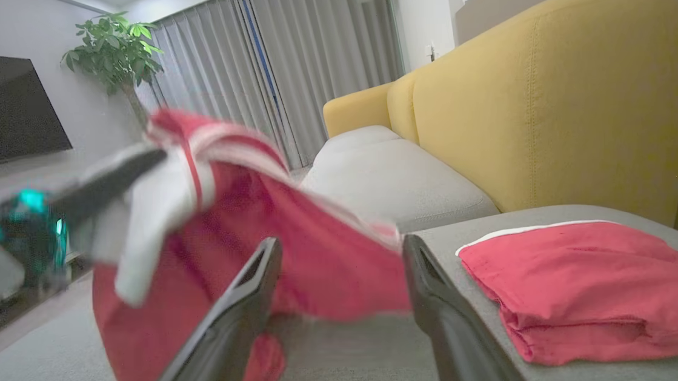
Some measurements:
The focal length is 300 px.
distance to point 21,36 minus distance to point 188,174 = 212cm.
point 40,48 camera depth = 247cm.
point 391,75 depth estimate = 362cm.
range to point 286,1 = 348cm.
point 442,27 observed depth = 189cm.
